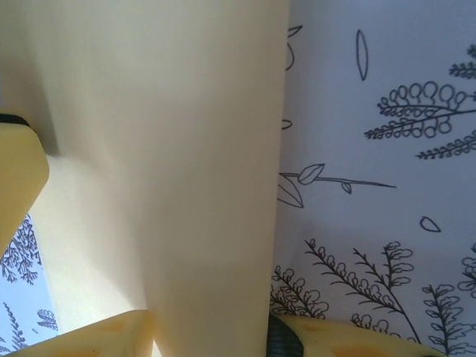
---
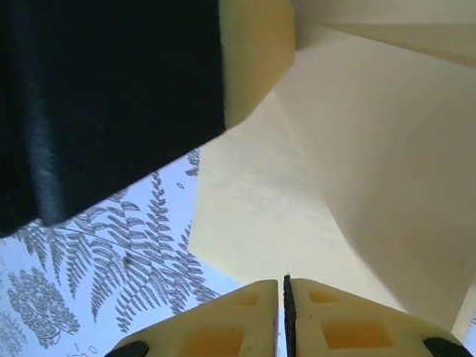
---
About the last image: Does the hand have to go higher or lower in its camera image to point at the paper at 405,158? up
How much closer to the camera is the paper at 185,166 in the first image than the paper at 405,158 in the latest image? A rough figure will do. 24 mm
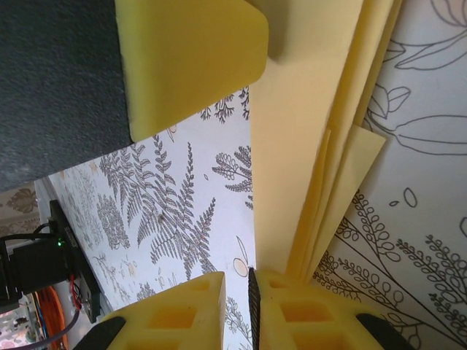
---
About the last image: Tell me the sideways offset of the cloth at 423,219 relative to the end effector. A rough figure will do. 41 mm right
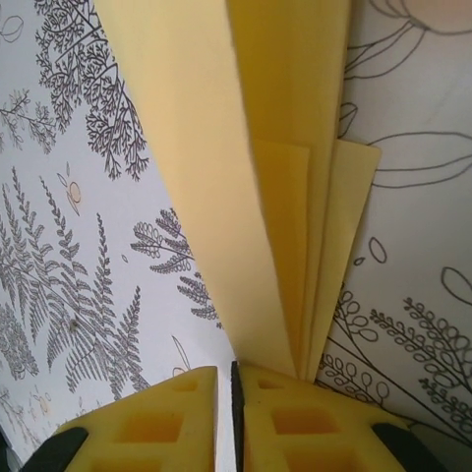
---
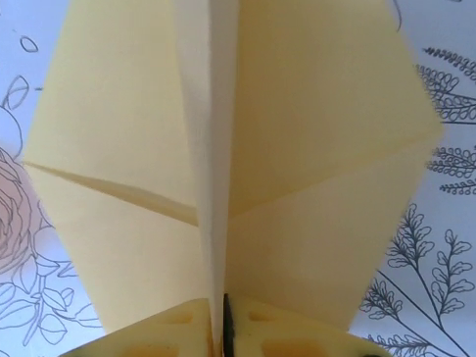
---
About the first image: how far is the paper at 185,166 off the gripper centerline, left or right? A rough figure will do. 8 mm left
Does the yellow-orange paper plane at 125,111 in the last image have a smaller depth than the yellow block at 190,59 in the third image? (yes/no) no
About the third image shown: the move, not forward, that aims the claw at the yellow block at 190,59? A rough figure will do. 10 mm left, then 69 mm up
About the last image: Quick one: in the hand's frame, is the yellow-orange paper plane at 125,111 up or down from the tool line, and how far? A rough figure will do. 42 mm up
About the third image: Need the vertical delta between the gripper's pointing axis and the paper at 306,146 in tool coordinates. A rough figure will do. 45 mm up
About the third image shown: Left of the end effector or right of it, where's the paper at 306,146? right
